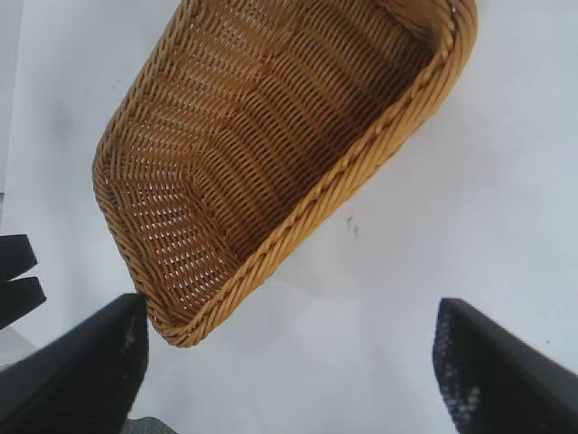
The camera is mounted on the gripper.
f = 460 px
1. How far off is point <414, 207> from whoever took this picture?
0.294 m.
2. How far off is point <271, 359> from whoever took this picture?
0.350 m.
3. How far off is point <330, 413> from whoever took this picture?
0.320 m.
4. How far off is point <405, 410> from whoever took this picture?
0.291 m.
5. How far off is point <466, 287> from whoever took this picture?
0.273 m.
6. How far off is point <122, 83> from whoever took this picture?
0.471 m.
